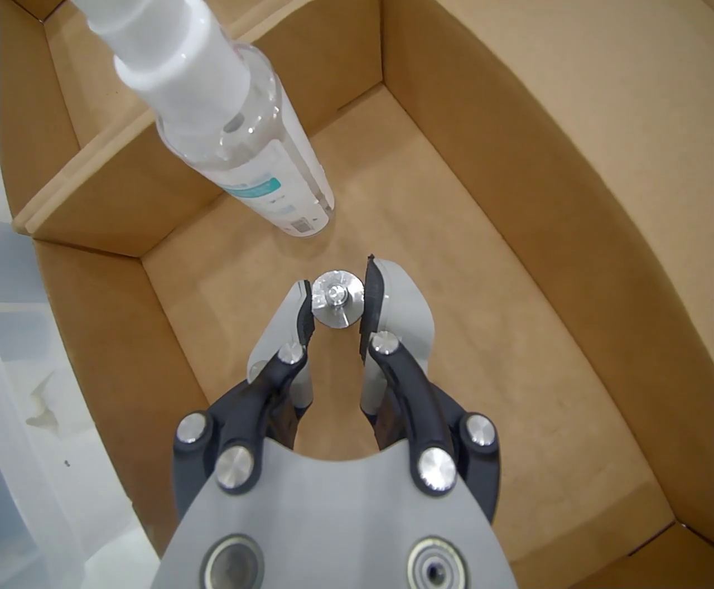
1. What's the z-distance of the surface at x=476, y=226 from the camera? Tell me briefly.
The z-distance from the camera to the surface at x=476, y=226 is 14.9 centimetres.
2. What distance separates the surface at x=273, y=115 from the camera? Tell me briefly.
The surface at x=273, y=115 appears at a camera distance of 7.9 centimetres.
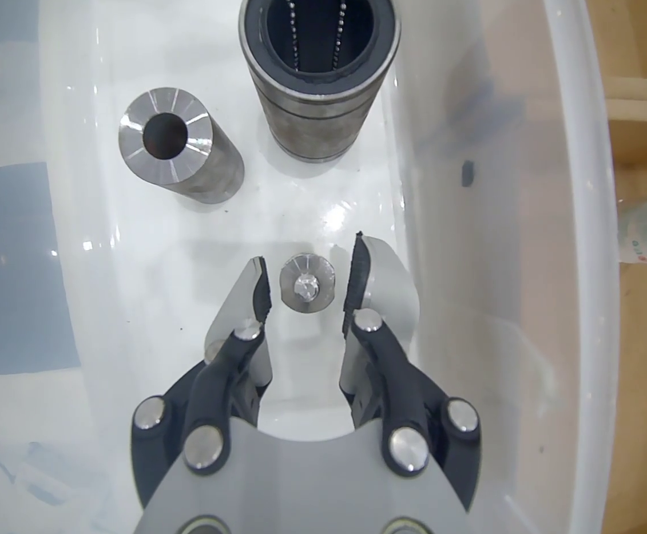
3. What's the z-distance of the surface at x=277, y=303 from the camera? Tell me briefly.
The z-distance from the camera to the surface at x=277, y=303 is 15.9 centimetres.
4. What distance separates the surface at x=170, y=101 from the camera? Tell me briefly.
The surface at x=170, y=101 appears at a camera distance of 9.8 centimetres.
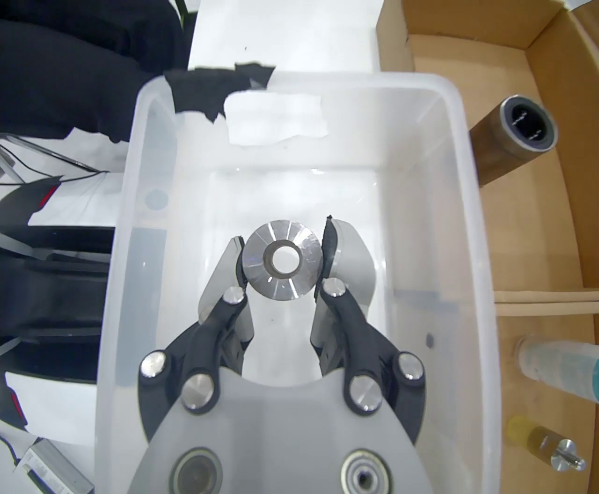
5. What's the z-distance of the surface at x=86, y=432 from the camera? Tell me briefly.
The z-distance from the camera to the surface at x=86, y=432 is 37.2 centimetres.
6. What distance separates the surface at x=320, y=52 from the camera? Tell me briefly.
The surface at x=320, y=52 appears at a camera distance of 25.5 centimetres.
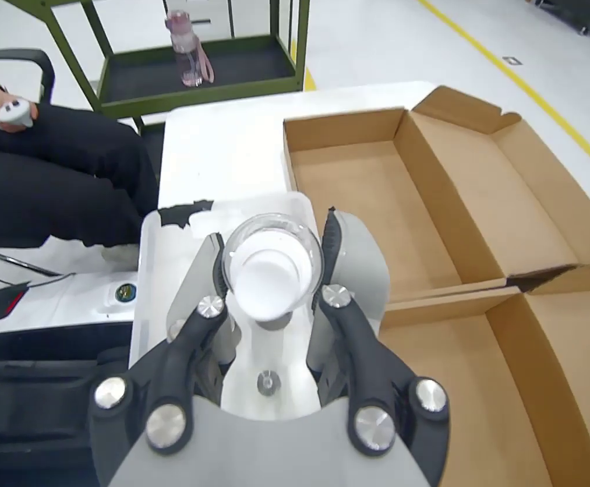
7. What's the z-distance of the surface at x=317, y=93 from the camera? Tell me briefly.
The z-distance from the camera to the surface at x=317, y=93 is 58.1 centimetres.
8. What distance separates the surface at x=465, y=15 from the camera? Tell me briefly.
The surface at x=465, y=15 appears at a camera distance of 216.3 centimetres.
